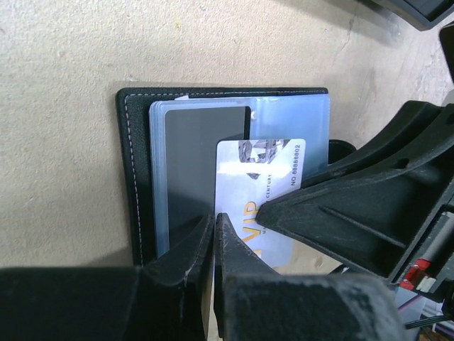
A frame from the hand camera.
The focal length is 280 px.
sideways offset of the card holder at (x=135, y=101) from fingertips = left by 0.032 m
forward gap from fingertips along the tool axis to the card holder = 0.019 m
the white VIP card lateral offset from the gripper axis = right by 0.024 m
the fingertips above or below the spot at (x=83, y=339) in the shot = above
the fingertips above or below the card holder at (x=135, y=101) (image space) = below
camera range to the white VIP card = 0.155 m
